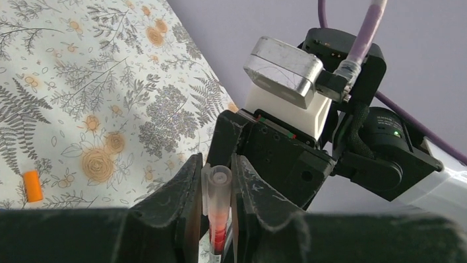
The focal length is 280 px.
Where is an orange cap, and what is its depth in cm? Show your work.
Position in the image: (33, 189)
Edge pixels: (30, 171), (35, 200)
Apparent size = sqrt((35 - 30)^2 + (200 - 171)^2) = 29 px
True size: about 3.0 cm
Distance = focal length * true size / apparent size = 280 * 3.0 / 29 = 29.0 cm
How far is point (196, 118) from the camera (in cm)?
54.0
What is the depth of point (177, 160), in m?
0.463
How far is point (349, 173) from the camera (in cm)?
25.5
